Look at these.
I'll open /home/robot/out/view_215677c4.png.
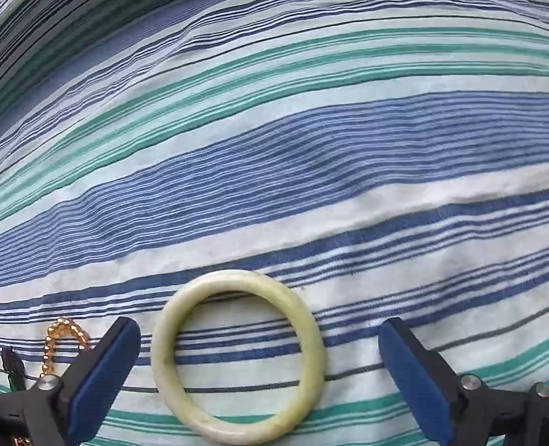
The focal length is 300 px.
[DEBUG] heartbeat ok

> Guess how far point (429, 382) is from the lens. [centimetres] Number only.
6.9
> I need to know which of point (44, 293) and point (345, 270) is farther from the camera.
point (44, 293)
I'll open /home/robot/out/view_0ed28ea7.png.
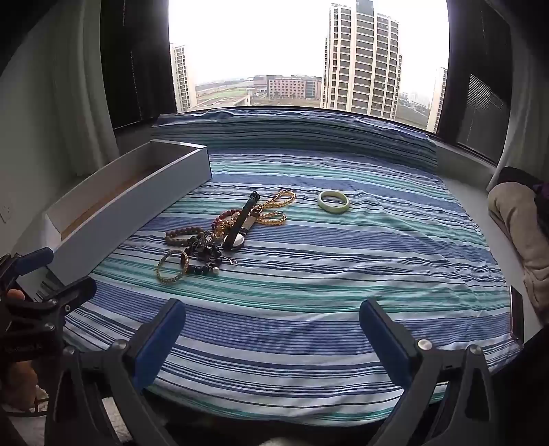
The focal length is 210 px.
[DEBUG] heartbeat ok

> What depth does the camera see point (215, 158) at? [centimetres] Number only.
67.0
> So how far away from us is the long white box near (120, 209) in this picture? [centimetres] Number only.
35.5
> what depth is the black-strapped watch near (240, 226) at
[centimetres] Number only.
37.6
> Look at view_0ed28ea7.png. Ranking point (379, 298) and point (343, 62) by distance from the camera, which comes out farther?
point (343, 62)
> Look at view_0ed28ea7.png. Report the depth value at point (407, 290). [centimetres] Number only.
30.5
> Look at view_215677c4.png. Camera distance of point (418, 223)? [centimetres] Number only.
11.8
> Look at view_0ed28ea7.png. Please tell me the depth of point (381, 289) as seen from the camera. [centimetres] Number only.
30.9
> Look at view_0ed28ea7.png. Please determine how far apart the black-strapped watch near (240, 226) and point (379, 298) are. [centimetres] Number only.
26.8
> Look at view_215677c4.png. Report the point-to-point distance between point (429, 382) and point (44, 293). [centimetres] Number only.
21.9
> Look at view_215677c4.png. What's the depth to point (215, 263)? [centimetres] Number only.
13.5
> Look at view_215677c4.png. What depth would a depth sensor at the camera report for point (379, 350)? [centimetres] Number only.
10.7
